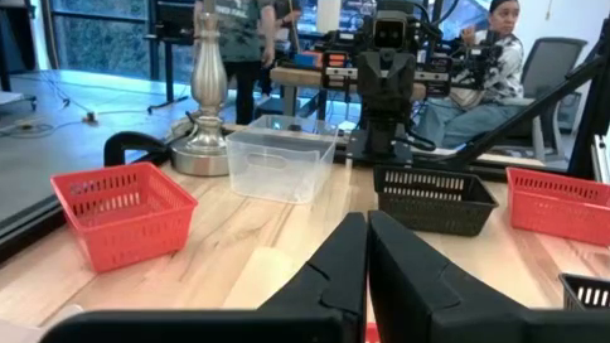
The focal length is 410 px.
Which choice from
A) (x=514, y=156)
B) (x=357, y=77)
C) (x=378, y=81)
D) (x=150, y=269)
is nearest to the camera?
(x=150, y=269)

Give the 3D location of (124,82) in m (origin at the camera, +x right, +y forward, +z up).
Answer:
(-2.019, 4.633, 0.999)

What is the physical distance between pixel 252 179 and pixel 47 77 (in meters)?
5.02

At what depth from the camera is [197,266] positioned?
0.43 meters

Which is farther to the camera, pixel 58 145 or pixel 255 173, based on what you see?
pixel 58 145

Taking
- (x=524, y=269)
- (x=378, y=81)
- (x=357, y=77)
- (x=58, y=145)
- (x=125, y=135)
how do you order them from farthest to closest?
(x=58, y=145), (x=125, y=135), (x=357, y=77), (x=378, y=81), (x=524, y=269)

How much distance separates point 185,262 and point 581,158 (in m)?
0.68

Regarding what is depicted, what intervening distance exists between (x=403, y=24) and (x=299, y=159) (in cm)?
24.7

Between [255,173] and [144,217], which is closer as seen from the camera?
[144,217]

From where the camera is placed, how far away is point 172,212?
42.2cm

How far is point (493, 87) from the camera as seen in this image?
230.5cm

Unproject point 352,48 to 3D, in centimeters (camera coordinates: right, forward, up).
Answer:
(7.2, 60.6, 18.5)

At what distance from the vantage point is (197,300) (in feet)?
1.23

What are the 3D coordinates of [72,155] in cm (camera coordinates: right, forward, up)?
(-173.0, 311.8, 12.0)

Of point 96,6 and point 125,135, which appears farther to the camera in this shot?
point 96,6

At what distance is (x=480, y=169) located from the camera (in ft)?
2.43

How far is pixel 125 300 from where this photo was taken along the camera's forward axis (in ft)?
1.21

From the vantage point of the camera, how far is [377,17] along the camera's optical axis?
58.8 centimetres

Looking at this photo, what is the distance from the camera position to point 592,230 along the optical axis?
0.52 meters

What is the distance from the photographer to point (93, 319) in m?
0.04

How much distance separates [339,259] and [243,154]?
1.720ft

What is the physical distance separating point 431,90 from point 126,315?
619 mm

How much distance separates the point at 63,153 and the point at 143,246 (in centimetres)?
317.5
